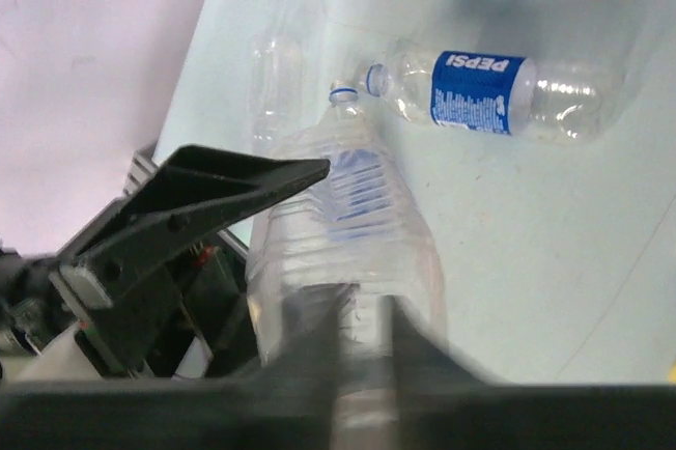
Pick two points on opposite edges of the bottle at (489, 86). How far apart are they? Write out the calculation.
Real size ~ 5.9 cm
Edge pixels: (484, 129), (493, 55)
Size in pixels = sqrt((493 - 484)**2 + (129 - 55)**2) = 75 px
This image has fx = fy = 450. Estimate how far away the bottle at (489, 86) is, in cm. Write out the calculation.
Distance = focal length * real size / size in pixels = 450 * 5.9 / 75 = 35.4 cm
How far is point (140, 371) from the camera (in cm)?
20.2
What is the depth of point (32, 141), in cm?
64.1
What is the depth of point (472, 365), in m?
0.420
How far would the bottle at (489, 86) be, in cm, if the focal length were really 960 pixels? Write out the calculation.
Distance = focal length * real size / size in pixels = 960 * 5.9 / 75 = 75.5 cm
